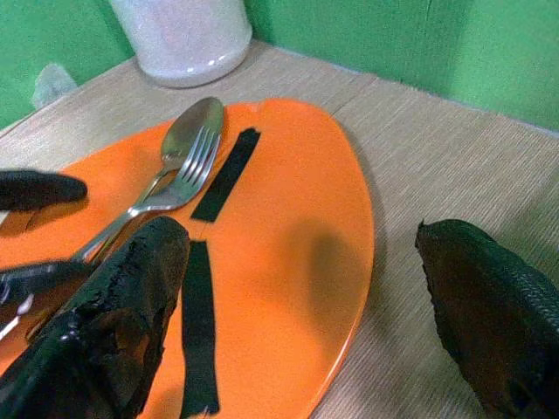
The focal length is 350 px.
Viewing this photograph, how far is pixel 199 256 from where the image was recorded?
19.8cm

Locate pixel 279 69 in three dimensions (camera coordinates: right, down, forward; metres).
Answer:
(0.000, -0.121, 0.310)

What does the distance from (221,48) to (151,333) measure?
0.917 ft

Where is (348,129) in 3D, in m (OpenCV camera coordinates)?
(0.048, -0.054, 0.244)

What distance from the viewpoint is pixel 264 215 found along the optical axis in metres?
0.206

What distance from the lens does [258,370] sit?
0.497ft

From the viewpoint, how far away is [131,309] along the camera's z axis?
6.5 centimetres

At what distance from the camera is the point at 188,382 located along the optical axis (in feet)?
0.511

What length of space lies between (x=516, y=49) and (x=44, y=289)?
0.889 feet

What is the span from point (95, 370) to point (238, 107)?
0.225m

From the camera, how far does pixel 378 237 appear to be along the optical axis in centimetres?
18.6

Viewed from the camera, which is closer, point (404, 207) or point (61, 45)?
point (404, 207)

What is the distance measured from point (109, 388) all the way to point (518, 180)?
0.212m

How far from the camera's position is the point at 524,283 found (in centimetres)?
6.5

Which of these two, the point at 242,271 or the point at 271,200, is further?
the point at 271,200

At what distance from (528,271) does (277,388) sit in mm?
110

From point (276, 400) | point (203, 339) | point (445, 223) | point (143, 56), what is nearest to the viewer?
point (445, 223)

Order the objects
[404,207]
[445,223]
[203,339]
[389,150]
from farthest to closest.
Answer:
[389,150], [404,207], [203,339], [445,223]

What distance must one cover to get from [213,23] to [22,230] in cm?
20.7

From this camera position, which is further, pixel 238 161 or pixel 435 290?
pixel 238 161

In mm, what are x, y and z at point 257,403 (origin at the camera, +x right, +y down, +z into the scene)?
(-9, 80, 143)

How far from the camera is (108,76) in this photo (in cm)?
35.4

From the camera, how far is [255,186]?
22.1 centimetres
